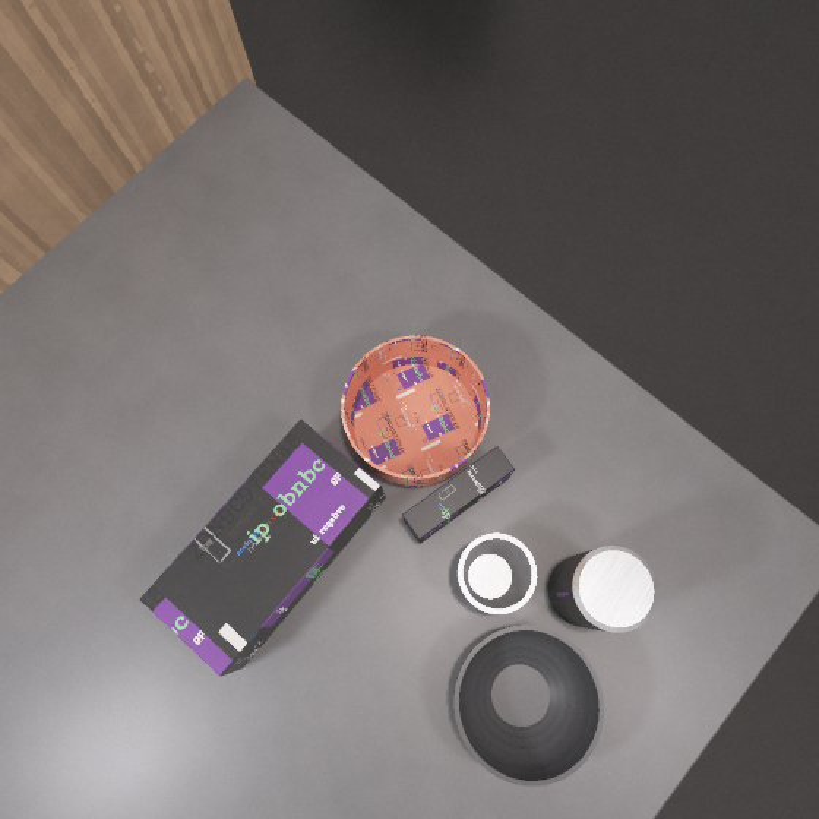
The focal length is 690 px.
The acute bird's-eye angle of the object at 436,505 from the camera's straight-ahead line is 59 deg.
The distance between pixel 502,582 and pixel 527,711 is 11.4 centimeters.
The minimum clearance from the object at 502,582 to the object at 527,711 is 1.2 centimeters.
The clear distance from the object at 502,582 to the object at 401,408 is 6.4 centimeters.
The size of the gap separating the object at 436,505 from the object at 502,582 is 3.0 centimeters.
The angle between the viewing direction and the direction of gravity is 16 deg.
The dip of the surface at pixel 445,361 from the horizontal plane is 86 deg.
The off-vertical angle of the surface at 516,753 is 43 deg.
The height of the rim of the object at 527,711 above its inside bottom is 5.1 centimeters.
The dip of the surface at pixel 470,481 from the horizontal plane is 0 deg.
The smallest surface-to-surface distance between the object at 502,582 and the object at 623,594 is 2.1 centimeters.
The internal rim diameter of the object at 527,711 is 11.7 centimeters.
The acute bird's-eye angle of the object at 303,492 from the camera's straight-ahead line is 44 deg.
